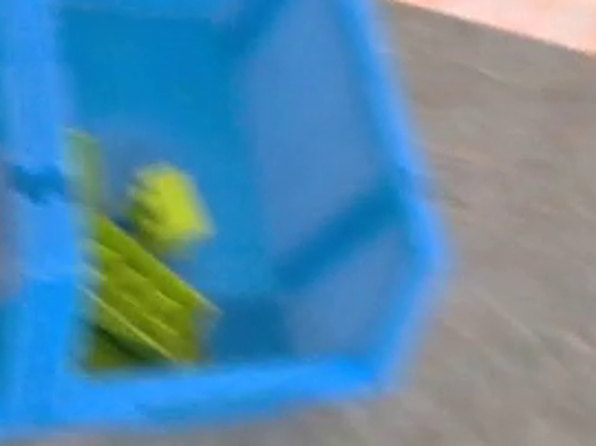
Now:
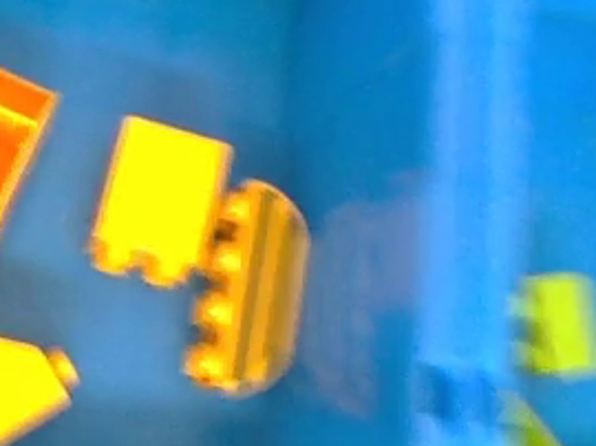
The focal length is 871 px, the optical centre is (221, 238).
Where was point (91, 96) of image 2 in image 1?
out of view
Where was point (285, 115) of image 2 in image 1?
out of view
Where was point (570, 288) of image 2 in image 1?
[175, 179]
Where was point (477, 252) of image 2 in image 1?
[33, 102]
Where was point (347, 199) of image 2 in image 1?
out of view
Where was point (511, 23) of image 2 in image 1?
out of view
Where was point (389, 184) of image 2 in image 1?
out of view
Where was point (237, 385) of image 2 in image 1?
out of view
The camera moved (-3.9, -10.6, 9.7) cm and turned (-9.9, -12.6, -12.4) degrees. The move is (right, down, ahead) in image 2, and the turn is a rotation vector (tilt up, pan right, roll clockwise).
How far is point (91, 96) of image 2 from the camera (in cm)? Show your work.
In image 1: out of view, so can't triangulate
Depth ≈ 29.1 cm
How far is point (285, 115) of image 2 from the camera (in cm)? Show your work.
In image 1: out of view, so can't triangulate
Depth ≈ 30.4 cm
